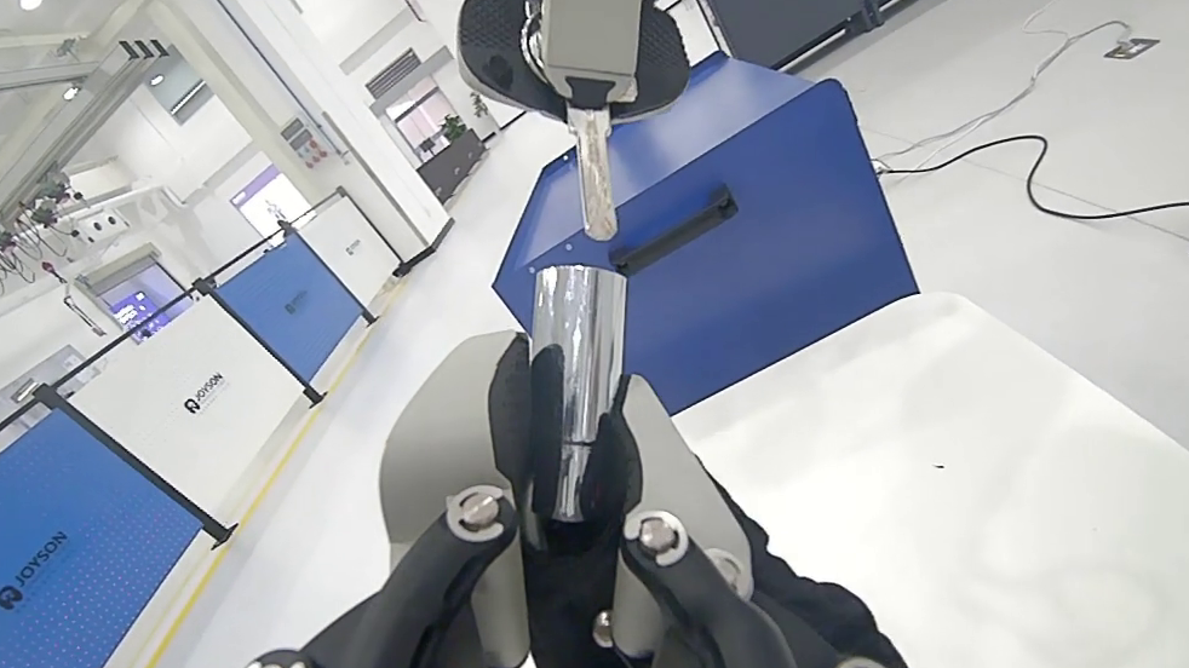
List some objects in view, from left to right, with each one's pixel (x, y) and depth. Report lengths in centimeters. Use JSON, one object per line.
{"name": "white partition panel", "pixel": [197, 401], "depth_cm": 355.4}
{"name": "blue partition panel", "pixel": [288, 297], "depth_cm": 475.1}
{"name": "white partition panel", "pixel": [339, 234], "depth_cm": 593.0}
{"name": "blue metal box", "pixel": [757, 226], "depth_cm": 60.4}

